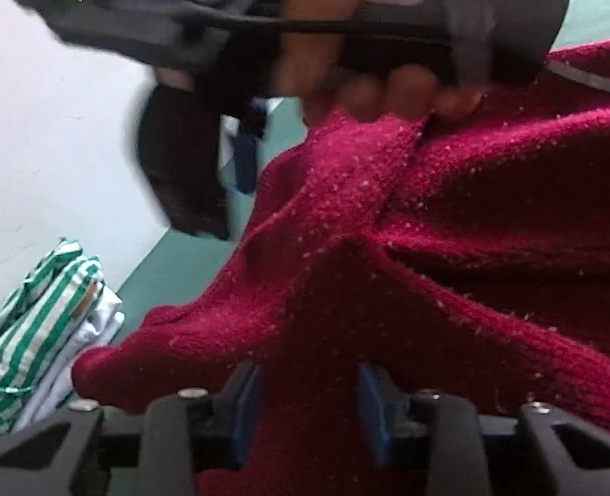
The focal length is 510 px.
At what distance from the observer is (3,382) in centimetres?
37.0

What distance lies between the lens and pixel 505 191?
0.16m

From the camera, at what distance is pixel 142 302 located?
460mm

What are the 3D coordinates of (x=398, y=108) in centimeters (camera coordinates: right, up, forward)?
(3.2, 4.8, 16.9)

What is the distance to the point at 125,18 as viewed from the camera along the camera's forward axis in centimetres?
12.9

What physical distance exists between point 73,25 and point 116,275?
19.08 inches

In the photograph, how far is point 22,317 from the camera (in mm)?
397

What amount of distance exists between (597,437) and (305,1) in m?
0.14

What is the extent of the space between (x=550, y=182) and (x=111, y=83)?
0.56 metres

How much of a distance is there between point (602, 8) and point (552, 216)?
0.711 feet

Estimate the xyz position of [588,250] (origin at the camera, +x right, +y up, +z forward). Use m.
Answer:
(0.082, -0.001, 0.130)

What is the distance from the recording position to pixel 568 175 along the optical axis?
141 mm

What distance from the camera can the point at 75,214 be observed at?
0.55 meters

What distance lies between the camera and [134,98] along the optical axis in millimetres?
584

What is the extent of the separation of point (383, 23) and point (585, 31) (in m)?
0.19

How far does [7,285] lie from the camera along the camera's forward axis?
51.3 cm

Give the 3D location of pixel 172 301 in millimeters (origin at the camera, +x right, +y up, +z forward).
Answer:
(-107, -43, 395)
